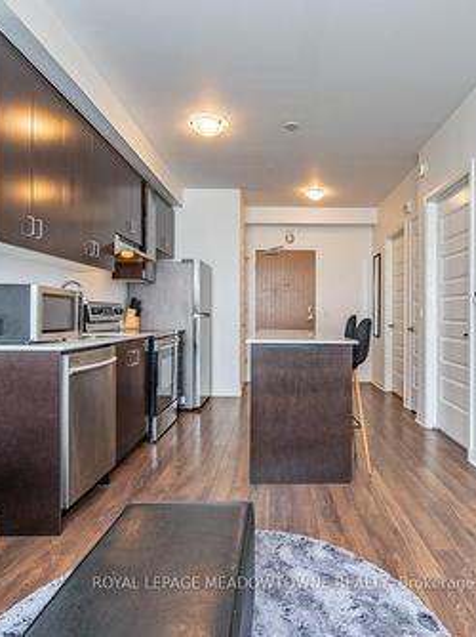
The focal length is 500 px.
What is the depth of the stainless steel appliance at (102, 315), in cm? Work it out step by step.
Endpoints: (83, 312), (124, 312)
Physical size ≈ 34.7 cm
Size in pixels = 124 − 83 = 41 px
Distance = focal length × physical size ÷ size in pixels = 500 × 34.7 ÷ 41 = 423.2 cm
